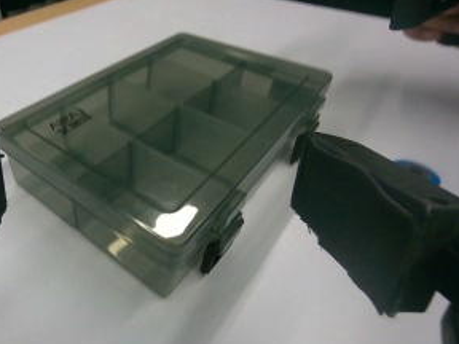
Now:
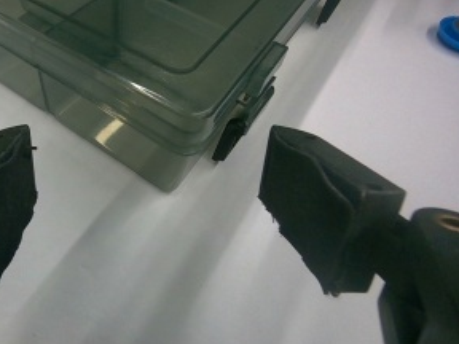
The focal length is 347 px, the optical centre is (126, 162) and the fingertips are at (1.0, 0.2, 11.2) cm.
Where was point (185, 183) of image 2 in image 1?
[177, 291]
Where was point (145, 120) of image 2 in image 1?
[142, 243]
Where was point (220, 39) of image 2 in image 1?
[199, 186]
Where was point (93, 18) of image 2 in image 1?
[112, 164]
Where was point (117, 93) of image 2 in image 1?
[122, 222]
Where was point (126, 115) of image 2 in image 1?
[129, 238]
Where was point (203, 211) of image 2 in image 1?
[192, 314]
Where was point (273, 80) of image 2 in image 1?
[240, 214]
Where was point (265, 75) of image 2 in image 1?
[228, 214]
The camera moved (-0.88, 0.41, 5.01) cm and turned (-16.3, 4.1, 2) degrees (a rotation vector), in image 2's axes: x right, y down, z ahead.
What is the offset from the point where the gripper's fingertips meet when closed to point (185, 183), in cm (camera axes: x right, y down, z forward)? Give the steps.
In image 1: (177, 291)
Lens distortion: small
Without the rotation = (177, 291) rotated by (16.3, -4.1, -2) degrees = (152, 185)
Disparity in x = 152 - 185 = -33 px
Pixels from centre = 152 - 126 = 26 px
Depth = (focal length · move right - pixels from centre · move ahead) / disparity = (347 · (-0.88) - 26 · 5.01) / (-33) = (-305.36 - 130.26) / (-33) = -435.62 / (-33) = 13.2 cm
Right of the camera = (x - centre x) · depth / focal length = (185 - 126) · 13.2 / 347 = 2.2 cm
Down from the camera = (y - centre y) · depth / focal length = (183 - 162) · 13.2 / 347 = 0.8 cm
From the fingertips = (right, down, depth) - fingertips = (2.2, 0.8, 13.2) - (1.0, 0.2, 11.2) = (1.2, 0.6, 2.0) cm
Between the fingers? no
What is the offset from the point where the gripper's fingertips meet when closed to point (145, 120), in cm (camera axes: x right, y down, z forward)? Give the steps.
In image 1: (142, 243)
Lens distortion: small
Without the rotation = (142, 243) rotated by (16.3, -4.1, -2) degrees = (118, 143)
Disparity in x = 118 - 145 = -27 px
Pixels from centre = 118 - 126 = -8 px
Depth = (focal length · move right - pixels from centre · move ahead) / disparity = (347 · (-0.88) - (-8) · 5.01) / (-27) = (-305.36 - (-40.08)) / (-27) = -265.28 / (-27) = 9.8 cm
Right of the camera = (x - centre x) · depth / focal length = (145 - 126) · 9.8 / 347 = 0.5 cm
Down from the camera = (y - centre y) · depth / focal length = (120 - 162) · 9.8 / 347 = -1.2 cm
From the fingertips = (right, down, depth) - fingertips = (0.5, -1.2, 9.8) - (1.0, 0.2, 11.2) = (-0.5, -1.4, -1.4) cm
Between the fingers? maybe
